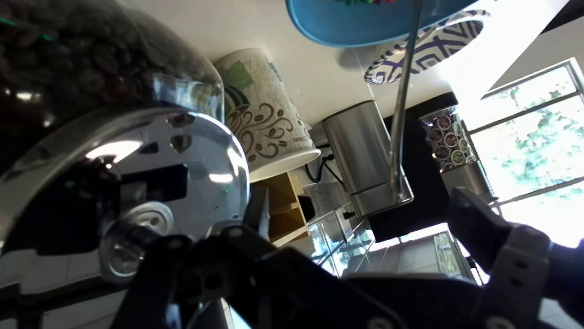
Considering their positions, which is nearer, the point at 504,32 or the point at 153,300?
the point at 153,300

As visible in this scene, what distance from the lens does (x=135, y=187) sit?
13.5 centimetres

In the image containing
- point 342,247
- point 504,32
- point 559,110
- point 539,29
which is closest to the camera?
point 504,32

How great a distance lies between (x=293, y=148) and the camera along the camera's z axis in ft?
0.967

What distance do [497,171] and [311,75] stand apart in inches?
158.93

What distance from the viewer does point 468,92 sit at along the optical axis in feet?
3.258

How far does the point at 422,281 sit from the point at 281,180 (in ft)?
1.318

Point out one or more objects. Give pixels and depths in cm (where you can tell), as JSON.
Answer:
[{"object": "spoon", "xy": [399, 114]}, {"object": "paper bowl", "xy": [440, 46], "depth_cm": 43.2}, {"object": "bin", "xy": [358, 136], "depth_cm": 66.9}, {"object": "jar", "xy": [91, 60], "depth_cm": 12.6}, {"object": "cup", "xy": [264, 114], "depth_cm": 29.9}, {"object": "blue bowl", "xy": [339, 30], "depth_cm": 21.4}]

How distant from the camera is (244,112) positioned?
0.990 feet

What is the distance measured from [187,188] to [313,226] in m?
0.781

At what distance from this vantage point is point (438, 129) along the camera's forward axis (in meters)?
1.089

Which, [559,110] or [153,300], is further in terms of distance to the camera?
[559,110]

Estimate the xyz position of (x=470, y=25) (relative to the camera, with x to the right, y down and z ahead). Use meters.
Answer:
(0.202, -0.161, 0.385)

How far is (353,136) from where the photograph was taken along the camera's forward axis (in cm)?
67.2

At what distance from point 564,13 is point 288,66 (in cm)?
412.6

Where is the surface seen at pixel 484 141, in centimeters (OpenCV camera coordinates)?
(216.3, -27.7, 380.9)

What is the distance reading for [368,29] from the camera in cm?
22.7

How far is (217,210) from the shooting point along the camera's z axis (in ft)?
0.600
